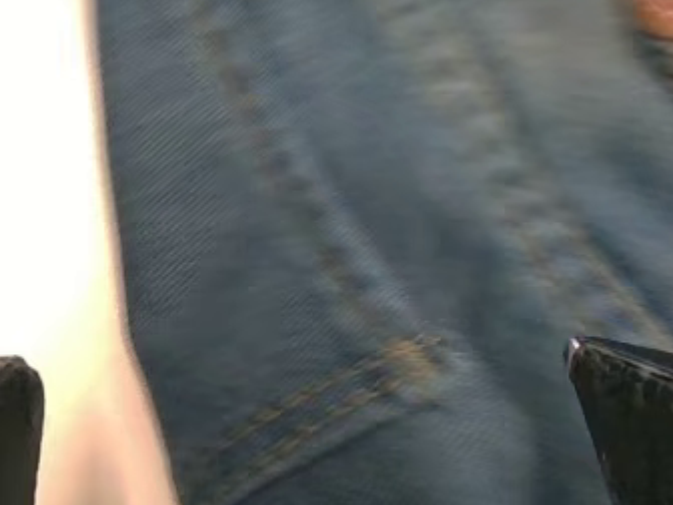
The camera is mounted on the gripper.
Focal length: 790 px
The camera is separated from the spot at pixel (469,425) by 13 cm.
Going straight from the spot at pixel (475,129) to the spot at pixel (307,41) covers 4 cm.
From the lens, the spot at pixel (475,129) is about 16 cm away.
From the look of it, the spot at pixel (663,329) is 15 cm from the camera.
Of the spot at pixel (427,289) and the spot at pixel (635,85), the more remote from the camera is the spot at pixel (635,85).
From the spot at pixel (469,425) to the spot at pixel (635,85) it is 8 cm.
